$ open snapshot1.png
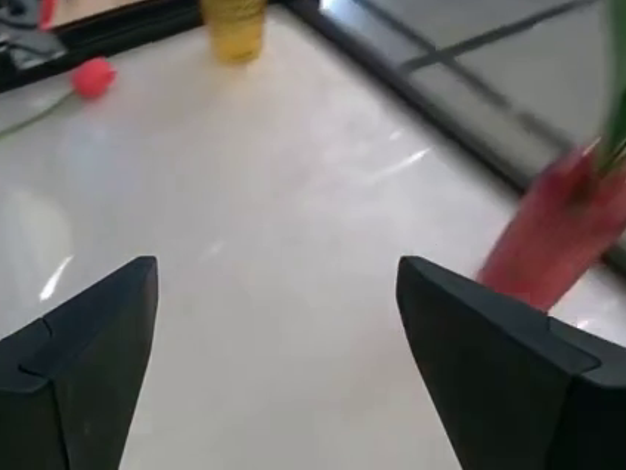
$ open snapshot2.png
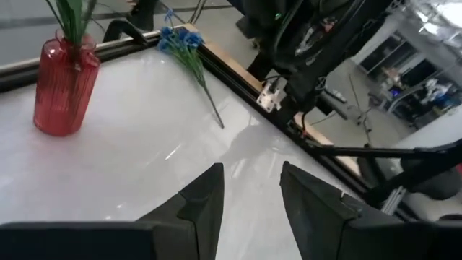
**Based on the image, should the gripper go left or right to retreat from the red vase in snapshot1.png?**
Left

